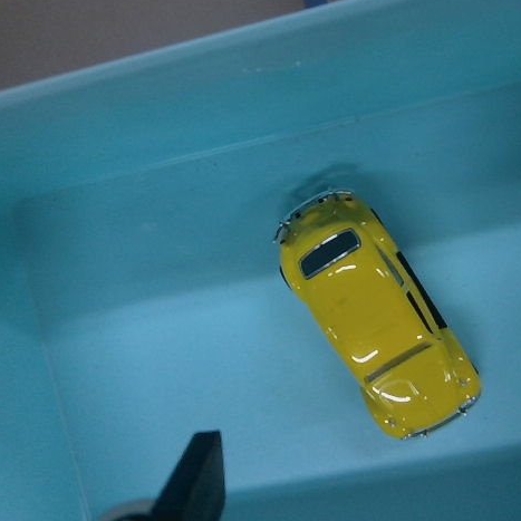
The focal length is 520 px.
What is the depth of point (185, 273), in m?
0.240
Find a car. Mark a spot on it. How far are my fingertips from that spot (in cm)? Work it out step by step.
Where the fingertips would meet: pixel (377, 440), depth: about 16.0 cm
Car: pixel (343, 264), depth: about 20.1 cm
Ahead = object depth - fingertip depth = 20.1 - 16.0 = 4.1 cm
Right of the fingertips: about -1.0 cm
Down from the fingertips: about -5.3 cm
Total distance = sqrt(ahead^2 + right^2 + down^2) = sqrt(4.1^2 + (-1.0)^2 + (-5.3)^2) = 6.8 cm
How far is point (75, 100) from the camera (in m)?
0.146
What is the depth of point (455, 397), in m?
0.212
